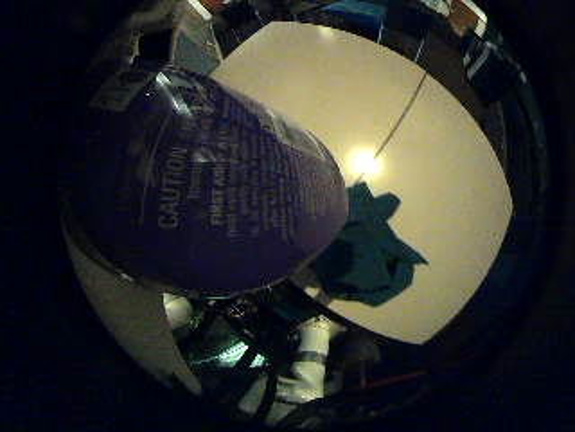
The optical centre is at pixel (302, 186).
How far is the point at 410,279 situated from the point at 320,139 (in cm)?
42.6

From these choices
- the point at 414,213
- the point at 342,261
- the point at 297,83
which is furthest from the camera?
the point at 297,83

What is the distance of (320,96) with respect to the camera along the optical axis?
1.152ft

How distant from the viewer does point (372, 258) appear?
0.625 ft

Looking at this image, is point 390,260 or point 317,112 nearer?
point 390,260

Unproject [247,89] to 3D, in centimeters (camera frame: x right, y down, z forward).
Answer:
(-21.4, -34.1, 41.3)

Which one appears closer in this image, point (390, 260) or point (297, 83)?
point (390, 260)

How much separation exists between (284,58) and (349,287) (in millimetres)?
706

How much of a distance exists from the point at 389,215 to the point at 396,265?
4.86 inches

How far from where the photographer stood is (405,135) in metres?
0.30

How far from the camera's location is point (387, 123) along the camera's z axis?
0.31m

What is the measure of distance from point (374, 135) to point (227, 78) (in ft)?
2.11

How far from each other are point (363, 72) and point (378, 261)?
50.9 centimetres

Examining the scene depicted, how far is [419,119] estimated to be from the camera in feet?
0.96

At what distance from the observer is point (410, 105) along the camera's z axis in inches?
11.87

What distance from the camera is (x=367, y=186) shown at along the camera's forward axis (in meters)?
0.28

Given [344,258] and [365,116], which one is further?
[365,116]

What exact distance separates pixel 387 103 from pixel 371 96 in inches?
2.01

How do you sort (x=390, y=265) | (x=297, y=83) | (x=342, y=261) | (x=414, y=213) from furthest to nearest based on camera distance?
(x=297, y=83) → (x=414, y=213) → (x=390, y=265) → (x=342, y=261)

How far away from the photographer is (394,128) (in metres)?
0.30

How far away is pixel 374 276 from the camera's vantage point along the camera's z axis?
0.18 metres

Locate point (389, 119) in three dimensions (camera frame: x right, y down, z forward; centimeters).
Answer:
(22.9, -16.7, 30.8)

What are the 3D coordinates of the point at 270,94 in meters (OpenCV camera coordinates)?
(-0.113, -0.284, 0.387)
